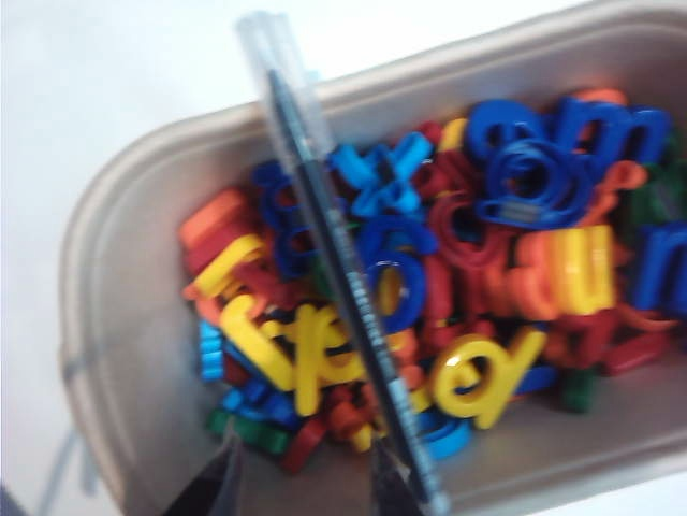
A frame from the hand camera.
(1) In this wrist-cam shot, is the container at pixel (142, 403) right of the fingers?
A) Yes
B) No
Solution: B
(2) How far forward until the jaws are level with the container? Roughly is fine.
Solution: 3 centimeters
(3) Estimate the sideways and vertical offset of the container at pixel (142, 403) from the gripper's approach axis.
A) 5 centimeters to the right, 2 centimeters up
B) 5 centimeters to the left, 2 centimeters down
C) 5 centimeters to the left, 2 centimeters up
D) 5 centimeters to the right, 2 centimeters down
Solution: B
